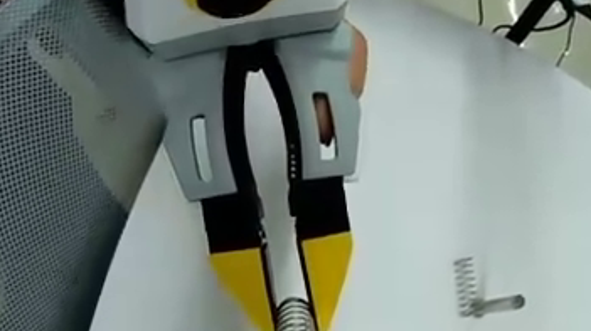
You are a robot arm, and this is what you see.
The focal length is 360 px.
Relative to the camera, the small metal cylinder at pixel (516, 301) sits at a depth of 22 cm.
